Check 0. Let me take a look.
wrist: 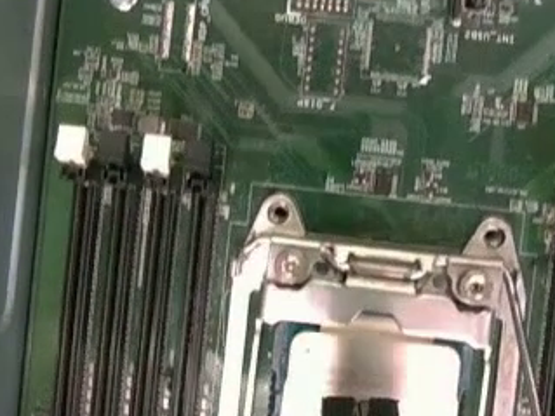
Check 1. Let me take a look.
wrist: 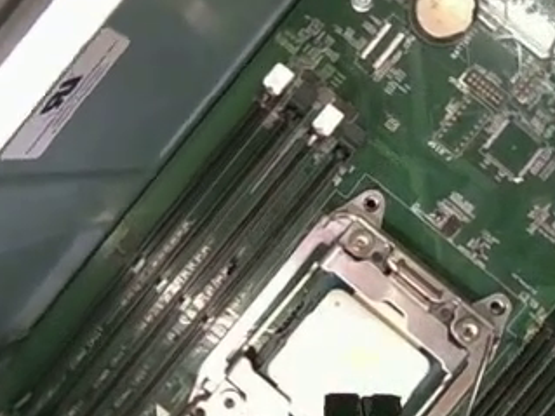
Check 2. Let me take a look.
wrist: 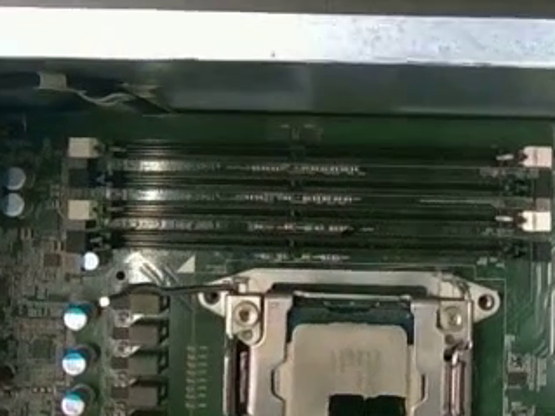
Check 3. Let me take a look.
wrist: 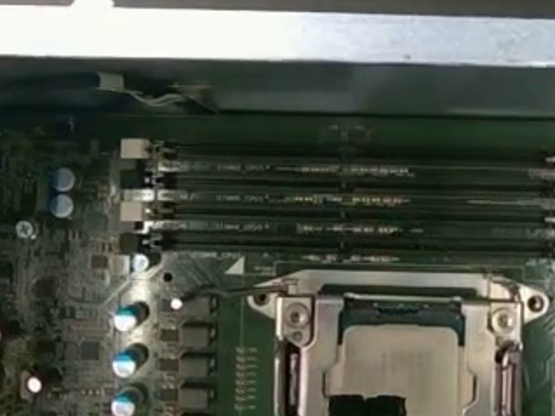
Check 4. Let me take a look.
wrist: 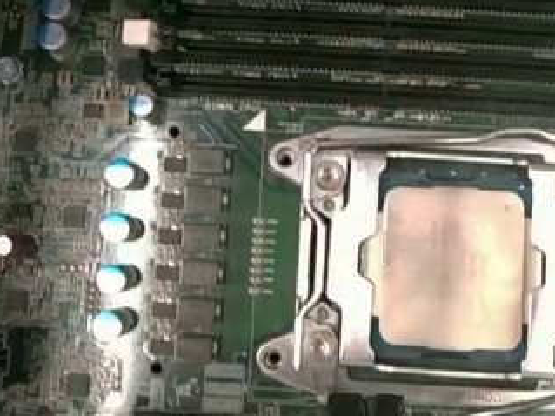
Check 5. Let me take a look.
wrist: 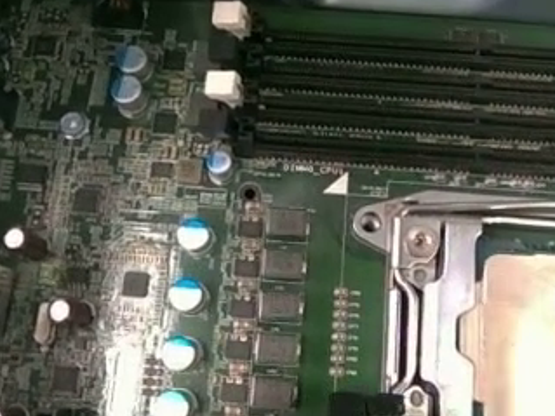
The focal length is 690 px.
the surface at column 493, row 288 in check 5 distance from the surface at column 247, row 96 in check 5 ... 7.8cm.
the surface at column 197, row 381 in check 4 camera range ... 19.5cm.
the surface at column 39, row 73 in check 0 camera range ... 17.8cm.
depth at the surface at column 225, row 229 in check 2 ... 24.0cm.
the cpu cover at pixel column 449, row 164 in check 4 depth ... 19.2cm.
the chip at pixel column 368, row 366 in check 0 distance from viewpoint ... 17.3cm.
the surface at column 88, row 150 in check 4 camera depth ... 19.9cm.
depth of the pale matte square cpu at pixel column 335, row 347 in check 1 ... 23.1cm.
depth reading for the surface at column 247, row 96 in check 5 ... 17.7cm.
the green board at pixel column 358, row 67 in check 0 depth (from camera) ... 17.6cm.
